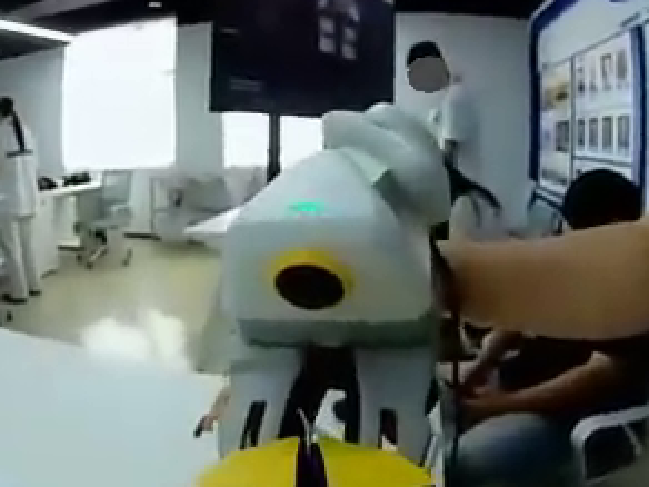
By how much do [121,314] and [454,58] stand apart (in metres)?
3.89

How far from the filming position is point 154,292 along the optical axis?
3682mm

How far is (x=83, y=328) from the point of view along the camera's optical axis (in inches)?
113.74

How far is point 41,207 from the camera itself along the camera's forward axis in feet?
12.52

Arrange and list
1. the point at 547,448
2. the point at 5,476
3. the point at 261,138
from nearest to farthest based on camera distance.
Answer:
1. the point at 5,476
2. the point at 547,448
3. the point at 261,138

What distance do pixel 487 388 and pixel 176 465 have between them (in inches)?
33.65

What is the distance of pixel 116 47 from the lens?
16.213 ft

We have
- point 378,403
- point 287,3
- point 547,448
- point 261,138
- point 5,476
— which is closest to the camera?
point 378,403

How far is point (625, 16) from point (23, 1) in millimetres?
5498

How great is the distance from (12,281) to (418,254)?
4003 millimetres

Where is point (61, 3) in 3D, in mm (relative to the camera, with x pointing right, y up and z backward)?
(-2791, 2528, -3951)

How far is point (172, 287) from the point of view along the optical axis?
3.83 meters

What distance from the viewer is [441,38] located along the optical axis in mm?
4398

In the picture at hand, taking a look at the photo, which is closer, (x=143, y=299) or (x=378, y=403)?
(x=378, y=403)

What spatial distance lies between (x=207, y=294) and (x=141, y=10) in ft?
11.23

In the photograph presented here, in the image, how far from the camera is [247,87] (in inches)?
31.84

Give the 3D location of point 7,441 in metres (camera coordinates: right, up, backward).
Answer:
(-0.520, -0.338, -0.602)

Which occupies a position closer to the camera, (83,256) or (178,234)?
(83,256)

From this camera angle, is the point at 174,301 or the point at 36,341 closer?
the point at 36,341

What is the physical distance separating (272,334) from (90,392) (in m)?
0.80

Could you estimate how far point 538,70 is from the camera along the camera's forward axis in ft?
12.87

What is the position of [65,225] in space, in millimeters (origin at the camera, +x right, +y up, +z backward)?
(-2699, 161, -4389)

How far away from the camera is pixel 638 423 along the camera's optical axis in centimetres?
103.6
